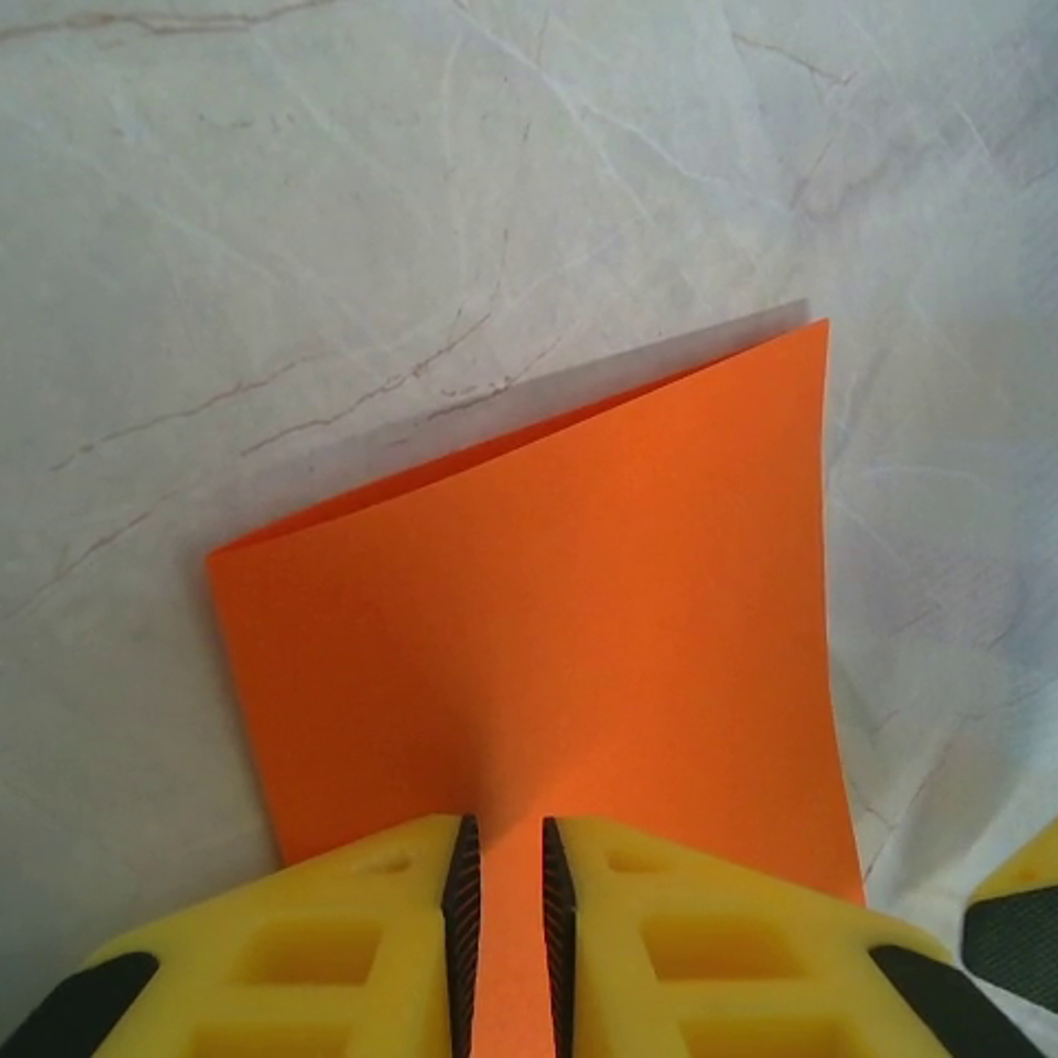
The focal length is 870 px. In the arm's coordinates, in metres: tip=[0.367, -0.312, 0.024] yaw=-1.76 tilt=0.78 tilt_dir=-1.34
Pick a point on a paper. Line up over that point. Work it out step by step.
Paper: at (558, 596)
Spot straight below the gripper: (483, 845)
Gap right in the image ≈ 0.011 m
Gap up in the image ≈ 0.027 m
Image right, in the arm's axes = (cos(yaw), sin(yaw)) = (cos(-1.76), sin(-1.76)) = (-0.188, -0.982)
Image up, in the arm's axes = (-sin(yaw), cos(yaw)) = (0.982, -0.188)
Move = gap right × image right + gap up × image up = 0.011 × (-0.188, -0.982) + 0.027 × (0.982, -0.188) = (0.024, -0.016) m
New position = tip + move = (0.367, -0.312) + (0.024, -0.016) = (0.391, -0.328) m
Length of the move = √(0.024² + (-0.016)²) = 0.029 m
Lined up already (within 0.02 m)? 0.029 ≥ 0.02, so no
